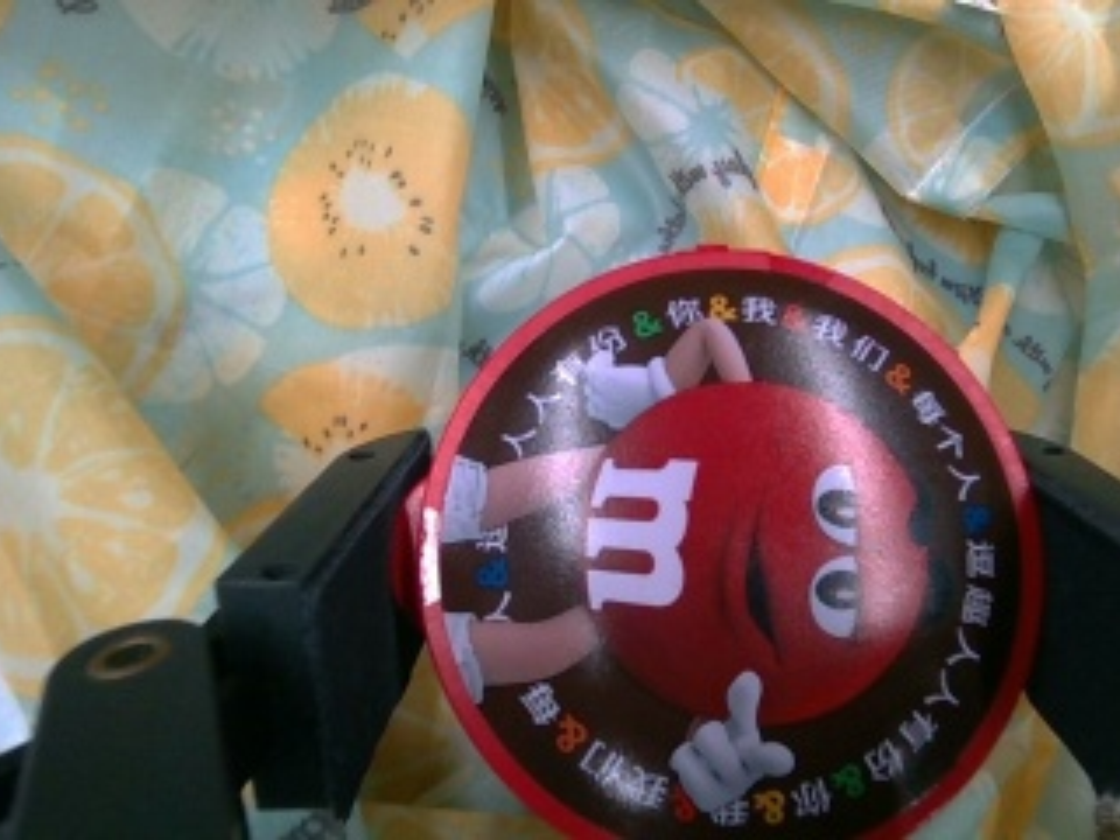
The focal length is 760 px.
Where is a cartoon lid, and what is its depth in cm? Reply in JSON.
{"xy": [733, 554], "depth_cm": 7.8}
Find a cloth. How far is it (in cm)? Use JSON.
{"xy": [250, 201], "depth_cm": 14.7}
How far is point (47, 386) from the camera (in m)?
0.107
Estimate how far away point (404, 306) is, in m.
0.139
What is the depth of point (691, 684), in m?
0.077
